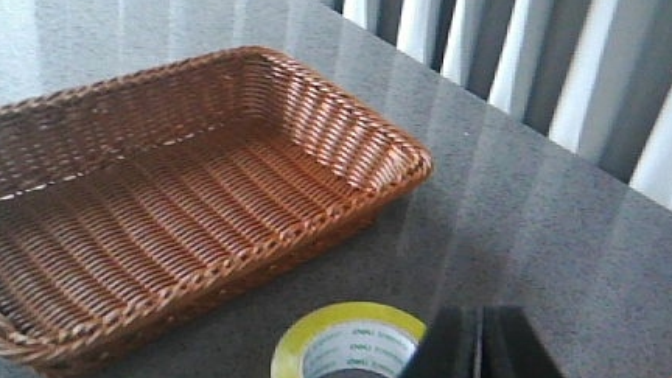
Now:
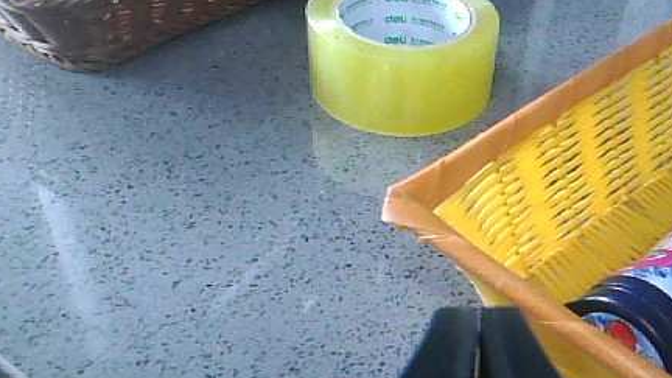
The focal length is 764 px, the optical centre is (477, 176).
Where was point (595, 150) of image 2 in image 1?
out of view
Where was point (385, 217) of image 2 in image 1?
out of view
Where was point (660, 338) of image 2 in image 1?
out of view
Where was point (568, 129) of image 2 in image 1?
out of view
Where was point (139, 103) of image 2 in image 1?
out of view
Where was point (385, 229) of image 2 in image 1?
out of view
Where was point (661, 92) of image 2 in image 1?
out of view
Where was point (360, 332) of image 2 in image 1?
out of view
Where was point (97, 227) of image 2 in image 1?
out of view
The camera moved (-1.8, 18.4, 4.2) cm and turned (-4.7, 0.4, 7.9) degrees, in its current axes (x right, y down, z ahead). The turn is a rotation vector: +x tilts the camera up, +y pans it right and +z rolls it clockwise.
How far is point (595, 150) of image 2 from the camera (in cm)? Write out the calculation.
In image 1: out of view, so can't triangulate
Depth ≈ 36.0 cm
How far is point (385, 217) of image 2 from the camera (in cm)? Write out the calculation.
In image 1: out of view, so can't triangulate
Depth ≈ 26.8 cm
